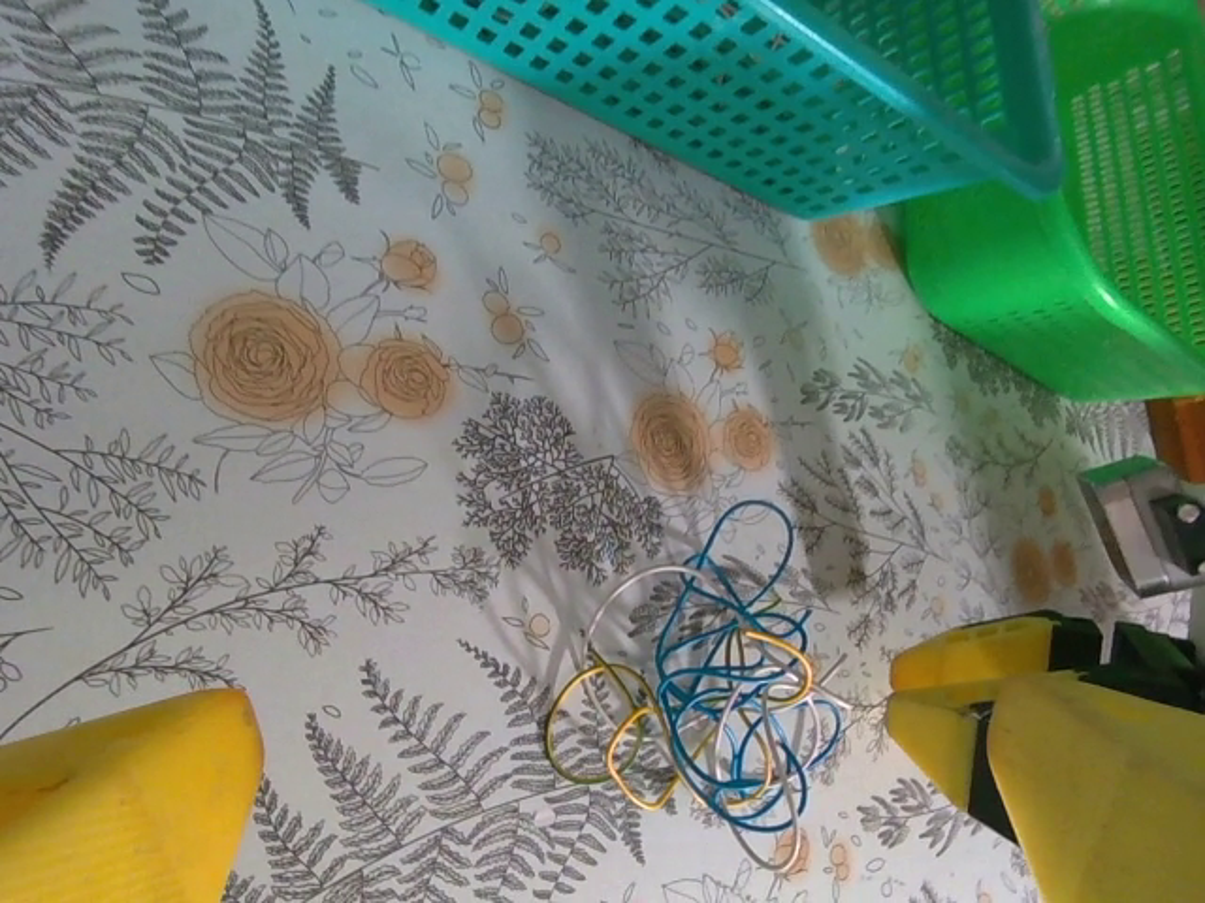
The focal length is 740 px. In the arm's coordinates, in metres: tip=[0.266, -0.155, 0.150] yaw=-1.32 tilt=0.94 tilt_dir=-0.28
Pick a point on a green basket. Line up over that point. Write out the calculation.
Green basket: pixel (1081, 283)
Spot straight below the gripper: (341, 709)
Error right in the picture: about 0.272 m
Error up in the picture: about 0.172 m
Picture right, in the arm's axes = (cos(yaw), sin(yaw)) = (cos(-1.32), sin(-1.32)) = (0.248, -0.969)
Picture up, in the arm's axes = (-sin(yaw), cos(yaw)) = (0.969, 0.248)
Move = error right * picture right + error up * picture up = 0.272 * (0.248, -0.969) + 0.172 * (0.969, 0.248) = (0.234, -0.221) m
New position = tip + move = (0.266, -0.155) + (0.234, -0.221) = (0.500, -0.376) m
Length of the move = sqrt(0.234^2 + (-0.221)^2) = 0.322 m
Lined up before moving (within 0.02 m)? 0.322 >= 0.02, so no
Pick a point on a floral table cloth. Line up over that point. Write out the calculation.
Floral table cloth: pixel (386, 356)
Spot straight below the gripper: (341, 709)
Error right in the picture: about 0.002 m
Error up in the picture: about 0.105 m
Picture right, in the arm's axes = (cos(yaw), sin(yaw)) = (cos(-1.32), sin(-1.32)) = (0.248, -0.969)
Picture up, in the arm's axes = (-sin(yaw), cos(yaw)) = (0.969, 0.248)
Move = error right * picture right + error up * picture up = 0.002 * (0.248, -0.969) + 0.105 * (0.969, 0.248) = (0.102, 0.024) m
New position = tip + move = (0.266, -0.155) + (0.102, 0.024) = (0.368, -0.131) m
Length of the move = sqrt(0.102^2 + 0.024^2) = 0.105 m
Lined up before moving (within 0.02 m)? 0.105 >= 0.02, so no
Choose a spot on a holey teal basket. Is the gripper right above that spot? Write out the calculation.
Holey teal basket: pixel (831, 108)
Spot straight below the gripper: (341, 709)
Error right in the picture: about 0.130 m
Error up in the picture: about 0.204 m
Picture right, in the arm's axes = (cos(yaw), sin(yaw)) = (cos(-1.32), sin(-1.32)) = (0.248, -0.969)
Picture up, in the arm's axes = (-sin(yaw), cos(yaw)) = (0.969, 0.248)
Move = error right * picture right + error up * picture up = 0.130 * (0.248, -0.969) + 0.204 * (0.969, 0.248) = (0.230, -0.075) m
New position = tip + move = (0.266, -0.155) + (0.230, -0.075) = (0.496, -0.230) m
Length of the move = sqrt(0.230^2 + (-0.075)^2) = 0.242 m
Lined up (within 0.02 m)? 0.242 >= 0.02, so no
